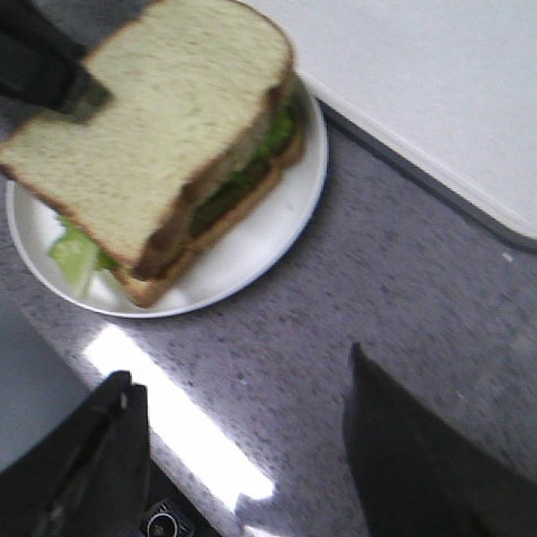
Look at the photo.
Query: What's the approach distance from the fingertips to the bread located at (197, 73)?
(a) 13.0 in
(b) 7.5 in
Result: b
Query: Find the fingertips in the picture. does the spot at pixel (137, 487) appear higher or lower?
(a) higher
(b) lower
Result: b
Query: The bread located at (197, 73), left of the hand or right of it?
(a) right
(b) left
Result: b
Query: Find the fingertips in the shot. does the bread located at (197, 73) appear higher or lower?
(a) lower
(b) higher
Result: b
